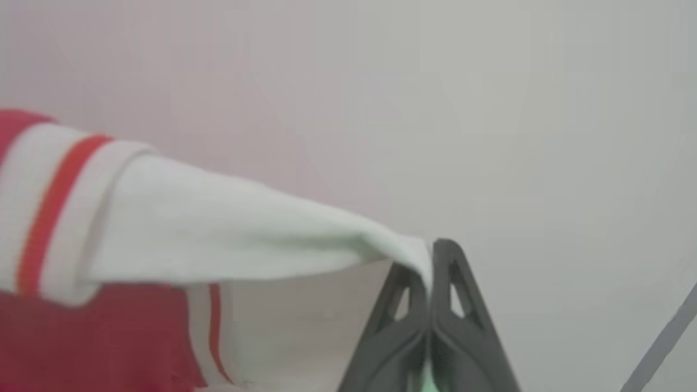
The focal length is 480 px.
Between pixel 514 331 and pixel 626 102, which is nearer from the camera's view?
pixel 626 102

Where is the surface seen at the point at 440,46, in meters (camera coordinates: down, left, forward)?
(-0.101, -0.062, 0.314)

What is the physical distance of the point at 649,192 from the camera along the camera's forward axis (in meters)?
0.332

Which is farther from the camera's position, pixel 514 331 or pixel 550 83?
pixel 514 331

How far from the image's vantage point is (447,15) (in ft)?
1.015

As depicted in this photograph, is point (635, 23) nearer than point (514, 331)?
Yes

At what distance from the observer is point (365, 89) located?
328mm

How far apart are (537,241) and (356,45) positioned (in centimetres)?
19.9

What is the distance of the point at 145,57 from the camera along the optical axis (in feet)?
1.099

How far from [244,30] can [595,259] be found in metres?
0.308

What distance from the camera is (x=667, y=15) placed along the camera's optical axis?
0.295m

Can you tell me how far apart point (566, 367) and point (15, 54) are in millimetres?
481

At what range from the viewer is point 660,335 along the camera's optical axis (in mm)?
383

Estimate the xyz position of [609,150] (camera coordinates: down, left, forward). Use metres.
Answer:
(-0.033, -0.189, 0.326)

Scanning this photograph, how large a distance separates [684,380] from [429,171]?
31.4 centimetres

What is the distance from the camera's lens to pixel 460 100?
325mm

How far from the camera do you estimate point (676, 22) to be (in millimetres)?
296

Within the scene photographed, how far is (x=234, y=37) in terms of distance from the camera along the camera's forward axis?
32.6cm

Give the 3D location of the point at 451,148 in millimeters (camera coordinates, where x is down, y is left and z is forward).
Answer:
(-34, -73, 336)

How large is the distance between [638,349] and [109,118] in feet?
1.494

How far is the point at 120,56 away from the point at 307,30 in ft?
0.412
